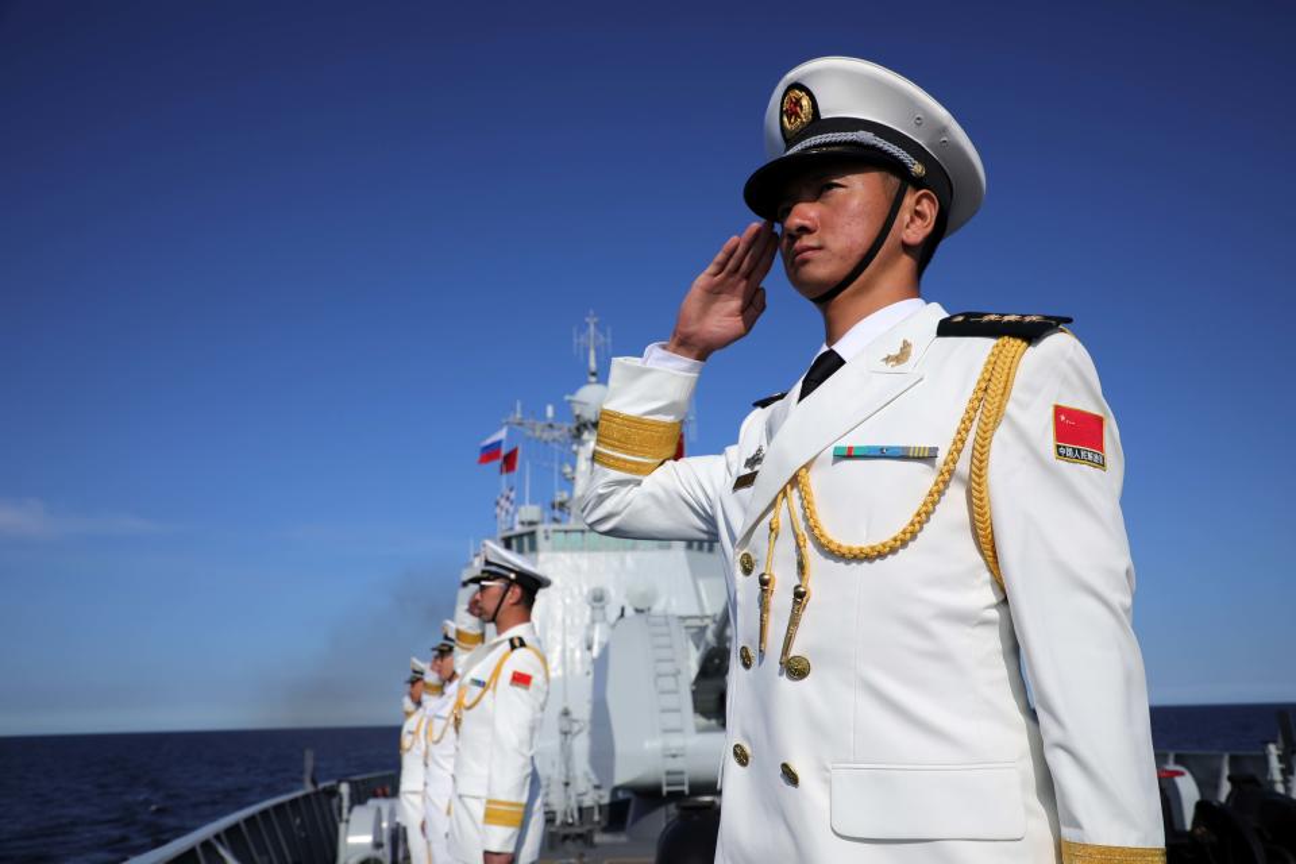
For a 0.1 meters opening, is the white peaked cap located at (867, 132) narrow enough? No.
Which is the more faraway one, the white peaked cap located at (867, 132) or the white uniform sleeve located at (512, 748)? white uniform sleeve
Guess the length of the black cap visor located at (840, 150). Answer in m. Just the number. 0.24
